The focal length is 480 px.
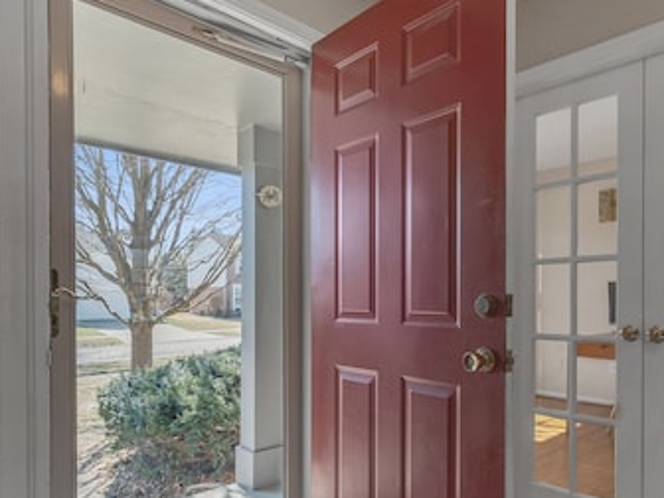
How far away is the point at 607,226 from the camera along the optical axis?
6.15ft

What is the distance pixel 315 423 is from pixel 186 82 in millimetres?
1427

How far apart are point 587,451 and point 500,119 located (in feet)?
4.89

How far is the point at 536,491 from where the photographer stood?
2.01 metres

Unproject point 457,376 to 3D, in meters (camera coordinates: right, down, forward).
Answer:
(0.38, 0.38, 1.34)

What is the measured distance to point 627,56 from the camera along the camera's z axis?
184 centimetres

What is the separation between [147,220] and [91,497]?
1026mm

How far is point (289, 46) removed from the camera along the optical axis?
2.08 meters

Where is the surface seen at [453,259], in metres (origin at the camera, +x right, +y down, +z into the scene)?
(0.37, 0.04, 1.38)

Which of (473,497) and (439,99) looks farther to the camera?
(439,99)

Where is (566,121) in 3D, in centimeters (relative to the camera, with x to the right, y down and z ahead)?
(104, -55, 206)

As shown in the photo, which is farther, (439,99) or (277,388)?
(277,388)

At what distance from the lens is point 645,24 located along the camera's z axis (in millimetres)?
1800

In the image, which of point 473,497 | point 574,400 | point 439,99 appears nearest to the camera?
point 473,497

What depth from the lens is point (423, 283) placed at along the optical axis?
147 centimetres

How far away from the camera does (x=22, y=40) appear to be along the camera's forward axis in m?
1.49

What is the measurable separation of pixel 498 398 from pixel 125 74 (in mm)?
1710

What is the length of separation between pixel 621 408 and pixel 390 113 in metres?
1.47

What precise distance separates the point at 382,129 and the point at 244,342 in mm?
1114

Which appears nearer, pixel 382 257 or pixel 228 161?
pixel 382 257

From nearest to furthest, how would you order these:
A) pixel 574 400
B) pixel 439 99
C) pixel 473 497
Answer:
pixel 473 497, pixel 439 99, pixel 574 400

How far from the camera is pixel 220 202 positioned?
2.12 metres

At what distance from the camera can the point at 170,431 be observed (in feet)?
6.63
